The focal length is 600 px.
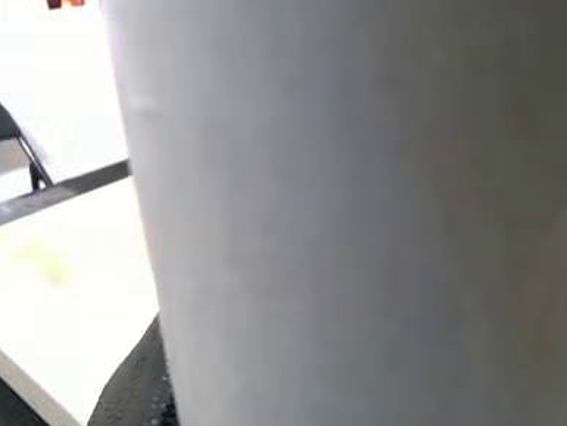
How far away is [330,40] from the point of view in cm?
4.1

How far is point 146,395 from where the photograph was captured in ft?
0.23

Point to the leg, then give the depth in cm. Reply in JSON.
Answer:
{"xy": [418, 171], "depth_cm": 4.3}

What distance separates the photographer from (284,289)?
5.0cm

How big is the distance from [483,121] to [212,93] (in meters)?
0.02

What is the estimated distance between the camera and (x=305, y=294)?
0.05 metres

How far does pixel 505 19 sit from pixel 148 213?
0.04m

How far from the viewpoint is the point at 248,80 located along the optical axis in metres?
0.04

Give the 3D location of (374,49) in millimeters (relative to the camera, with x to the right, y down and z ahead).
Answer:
(6, -11, 40)

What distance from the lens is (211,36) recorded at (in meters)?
0.04

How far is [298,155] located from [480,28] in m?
0.02

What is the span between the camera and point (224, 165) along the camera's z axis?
0.159ft

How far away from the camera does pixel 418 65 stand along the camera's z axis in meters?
0.04

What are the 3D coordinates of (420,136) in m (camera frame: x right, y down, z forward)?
(0.010, -0.005, 0.042)
